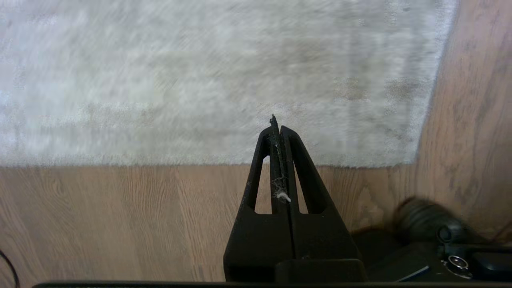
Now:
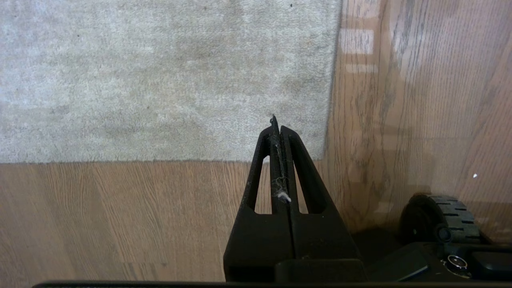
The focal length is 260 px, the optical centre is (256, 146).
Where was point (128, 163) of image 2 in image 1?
[213, 167]
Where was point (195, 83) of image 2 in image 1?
[296, 87]
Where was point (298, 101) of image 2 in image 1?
[401, 106]
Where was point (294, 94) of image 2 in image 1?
[399, 99]
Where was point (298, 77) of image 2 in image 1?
[405, 82]
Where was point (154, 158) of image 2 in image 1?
[242, 162]
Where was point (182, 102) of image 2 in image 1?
[280, 105]
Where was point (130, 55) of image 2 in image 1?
[233, 57]
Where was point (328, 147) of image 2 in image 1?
[419, 151]
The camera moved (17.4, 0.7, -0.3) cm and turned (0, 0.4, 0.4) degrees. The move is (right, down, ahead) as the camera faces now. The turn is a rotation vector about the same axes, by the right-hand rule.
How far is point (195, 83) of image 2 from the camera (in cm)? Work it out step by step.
Same point in image 1: (296, 87)
Lens distortion: small
Without the rotation = (296, 87) rotated by (0, -0.4, -0.4) degrees = (294, 87)
Disparity in x = 294 - 195 = 99 px
Pixels from centre = 294 - 256 = 38 px
Depth = (focal length * move right - pixels from centre * move ahead) / disparity = (260 * 17.4 - 38 * (-0.3)) / 99 = (4524 - (-11.4)) / 99 = 4535.4 / 99 = 45.8 cm
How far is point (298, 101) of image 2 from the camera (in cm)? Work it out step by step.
Same point in image 1: (401, 106)
Lens distortion: small
Without the rotation = (401, 106) rotated by (0, -0.4, -0.4) degrees = (398, 105)
Disparity in x = 398 - 298 = 100 px
Pixels from centre = 398 - 256 = 142 px
Depth = (focal length * move right - pixels from centre * move ahead) / disparity = (260 * 17.4 - 142 * (-0.3)) / 100 = (4524 - (-42.6)) / 100 = 4566.6 / 100 = 45.7 cm
